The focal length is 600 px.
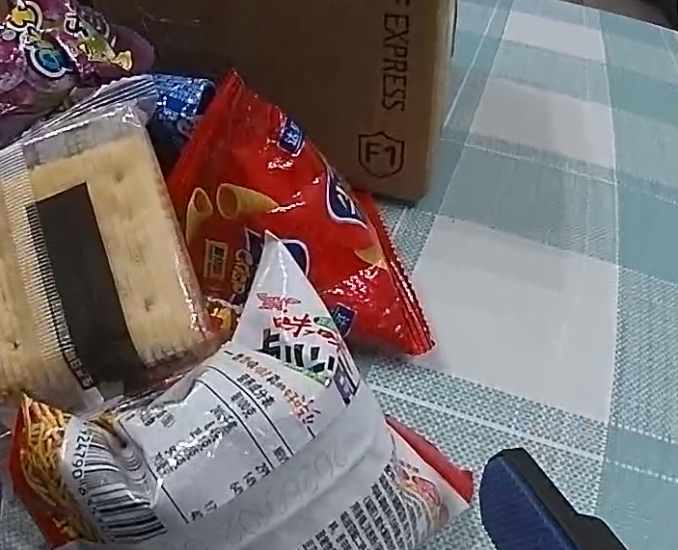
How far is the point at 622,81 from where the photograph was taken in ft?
1.341

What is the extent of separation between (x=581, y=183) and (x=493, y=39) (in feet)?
0.683

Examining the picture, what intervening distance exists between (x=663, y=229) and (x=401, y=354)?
0.168 m

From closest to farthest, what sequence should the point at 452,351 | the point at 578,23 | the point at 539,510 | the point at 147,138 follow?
the point at 539,510, the point at 147,138, the point at 452,351, the point at 578,23

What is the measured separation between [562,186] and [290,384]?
0.774 feet

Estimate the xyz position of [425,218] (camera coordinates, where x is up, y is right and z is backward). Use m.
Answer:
(0.026, 0.041, -0.275)

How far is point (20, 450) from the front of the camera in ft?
0.392

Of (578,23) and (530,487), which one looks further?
(578,23)

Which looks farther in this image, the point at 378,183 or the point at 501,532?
the point at 378,183

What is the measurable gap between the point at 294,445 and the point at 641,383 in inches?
6.29

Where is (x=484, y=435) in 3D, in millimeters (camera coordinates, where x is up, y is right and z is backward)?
(-54, 51, -192)

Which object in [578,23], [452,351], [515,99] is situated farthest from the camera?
[578,23]

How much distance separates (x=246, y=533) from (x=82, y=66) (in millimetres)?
179

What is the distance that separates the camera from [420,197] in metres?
0.274

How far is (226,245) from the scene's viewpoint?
193mm

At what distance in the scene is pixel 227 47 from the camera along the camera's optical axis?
244 mm

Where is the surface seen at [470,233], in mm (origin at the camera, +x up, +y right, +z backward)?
(19, 61, -268)

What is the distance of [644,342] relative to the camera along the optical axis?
222 millimetres

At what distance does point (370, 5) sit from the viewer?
213mm

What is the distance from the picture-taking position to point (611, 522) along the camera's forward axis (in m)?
0.167

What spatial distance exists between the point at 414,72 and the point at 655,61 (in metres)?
0.356

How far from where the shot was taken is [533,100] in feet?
1.216

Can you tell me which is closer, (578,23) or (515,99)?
(515,99)
